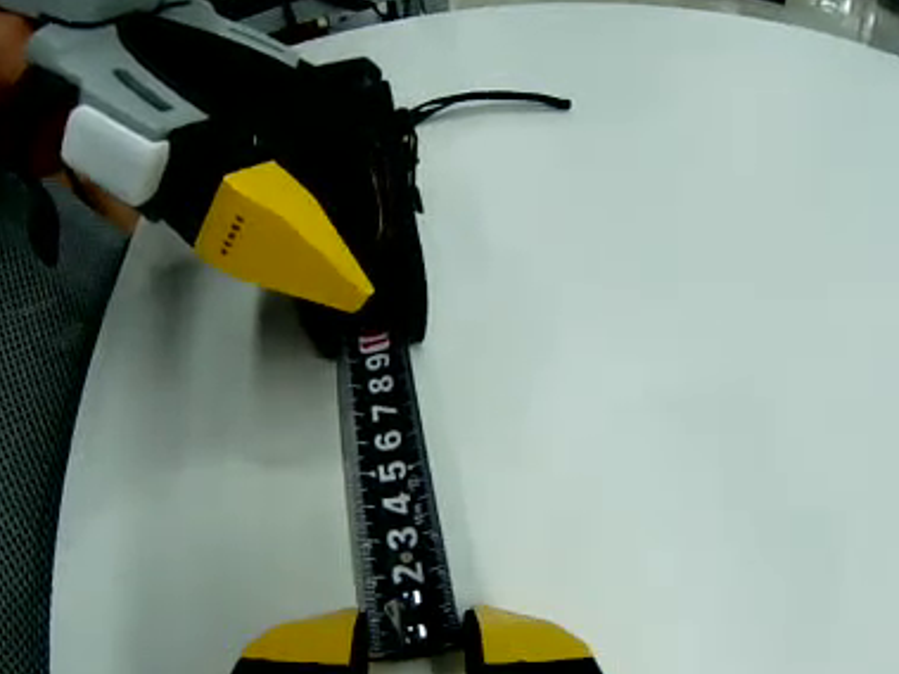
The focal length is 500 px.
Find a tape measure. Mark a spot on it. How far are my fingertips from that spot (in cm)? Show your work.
Where the fingertips would meet: at (437, 604), depth ≈ 12.5 cm
Tape measure: at (404, 585), depth ≈ 11.9 cm
Ahead = object depth - fingertip depth = 11.9 - 12.5 = -0.6 cm
Right of the fingertips ≈ -0.8 cm
Down from the fingertips ≈ -0.9 cm
Distance = √(ahead² + right² + down²) = √((-0.6)² + (-0.8)² + (-0.9)²) = 1.3 cm
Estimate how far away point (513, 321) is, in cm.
18.0
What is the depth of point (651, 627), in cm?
11.6
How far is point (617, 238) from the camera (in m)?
0.20
